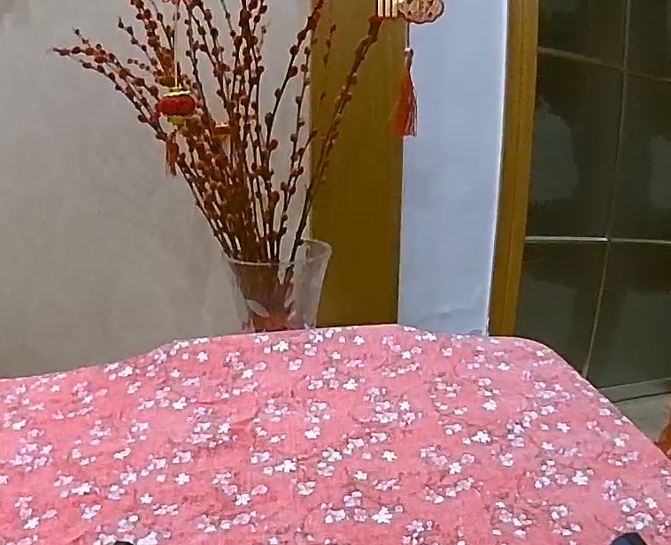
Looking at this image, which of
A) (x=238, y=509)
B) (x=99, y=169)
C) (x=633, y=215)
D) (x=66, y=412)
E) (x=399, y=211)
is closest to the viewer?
(x=238, y=509)

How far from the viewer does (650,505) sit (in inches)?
10.56

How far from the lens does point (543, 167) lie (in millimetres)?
1365

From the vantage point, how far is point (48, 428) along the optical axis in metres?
0.361

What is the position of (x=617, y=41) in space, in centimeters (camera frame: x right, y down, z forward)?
(74.7, -68.6, 128.2)

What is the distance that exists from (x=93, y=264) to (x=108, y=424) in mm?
657

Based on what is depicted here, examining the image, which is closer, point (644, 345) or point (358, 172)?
point (358, 172)

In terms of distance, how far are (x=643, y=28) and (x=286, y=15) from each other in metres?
1.055

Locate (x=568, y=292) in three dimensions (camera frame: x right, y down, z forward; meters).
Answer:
(0.674, 0.039, 1.491)

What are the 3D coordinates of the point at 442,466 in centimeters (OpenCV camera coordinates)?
(6.6, 11.9, 31.9)

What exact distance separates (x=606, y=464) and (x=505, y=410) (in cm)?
8.8

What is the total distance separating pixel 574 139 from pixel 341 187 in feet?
2.504

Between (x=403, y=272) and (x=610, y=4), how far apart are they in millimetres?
996

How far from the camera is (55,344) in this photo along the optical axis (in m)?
0.973

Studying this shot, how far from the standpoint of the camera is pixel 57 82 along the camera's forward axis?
837mm

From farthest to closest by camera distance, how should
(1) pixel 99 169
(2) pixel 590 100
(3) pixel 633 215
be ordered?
(3) pixel 633 215 > (2) pixel 590 100 > (1) pixel 99 169

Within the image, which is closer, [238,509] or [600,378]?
[238,509]

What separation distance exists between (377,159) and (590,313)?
94.7cm

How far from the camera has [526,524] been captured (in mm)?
267

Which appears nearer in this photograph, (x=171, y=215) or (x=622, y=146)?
(x=171, y=215)

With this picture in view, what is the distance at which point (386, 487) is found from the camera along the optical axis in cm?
30.4

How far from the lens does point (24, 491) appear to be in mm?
291

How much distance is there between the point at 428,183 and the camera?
1009mm
